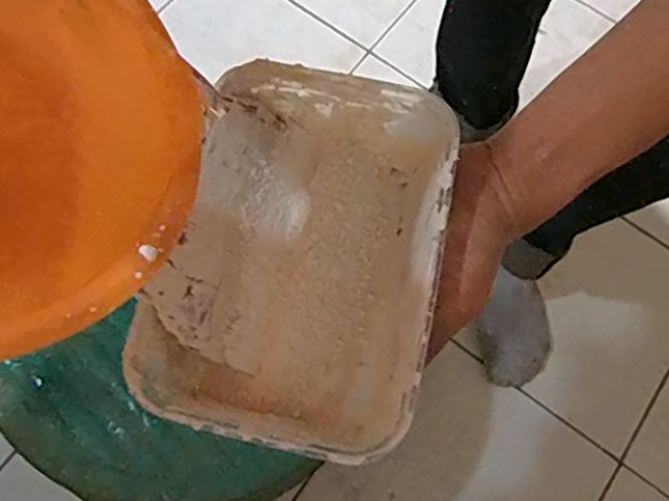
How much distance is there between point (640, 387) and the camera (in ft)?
2.719

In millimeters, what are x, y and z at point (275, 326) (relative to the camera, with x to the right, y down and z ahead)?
(-27, 34, 289)

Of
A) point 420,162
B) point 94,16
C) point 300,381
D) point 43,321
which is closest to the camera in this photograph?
point 43,321

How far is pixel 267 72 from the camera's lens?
1.006 feet

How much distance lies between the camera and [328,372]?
295mm

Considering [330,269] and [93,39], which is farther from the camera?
[330,269]

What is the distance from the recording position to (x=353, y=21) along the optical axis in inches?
38.56

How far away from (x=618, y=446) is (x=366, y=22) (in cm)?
68.8

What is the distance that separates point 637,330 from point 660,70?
2.139 feet

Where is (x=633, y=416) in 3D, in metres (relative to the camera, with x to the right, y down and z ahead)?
(0.375, 0.208, 0.814)

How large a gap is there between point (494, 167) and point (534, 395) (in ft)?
1.941

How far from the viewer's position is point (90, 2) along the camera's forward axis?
178mm

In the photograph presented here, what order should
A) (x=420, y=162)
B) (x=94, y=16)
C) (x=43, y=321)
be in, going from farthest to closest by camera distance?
1. (x=420, y=162)
2. (x=94, y=16)
3. (x=43, y=321)

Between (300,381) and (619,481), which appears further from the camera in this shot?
(619,481)

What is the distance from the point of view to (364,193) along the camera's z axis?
320 millimetres

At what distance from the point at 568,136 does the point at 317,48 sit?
0.721 meters

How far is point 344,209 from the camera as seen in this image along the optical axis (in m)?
0.310

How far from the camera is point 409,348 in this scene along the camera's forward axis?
0.267 metres

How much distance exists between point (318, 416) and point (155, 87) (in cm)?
17.0

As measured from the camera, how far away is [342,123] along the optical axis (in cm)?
32.5

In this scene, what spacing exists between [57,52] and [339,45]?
0.829 meters

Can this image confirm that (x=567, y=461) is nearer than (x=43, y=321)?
No

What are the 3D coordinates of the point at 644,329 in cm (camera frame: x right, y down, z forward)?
(41.1, 10.4, 85.7)
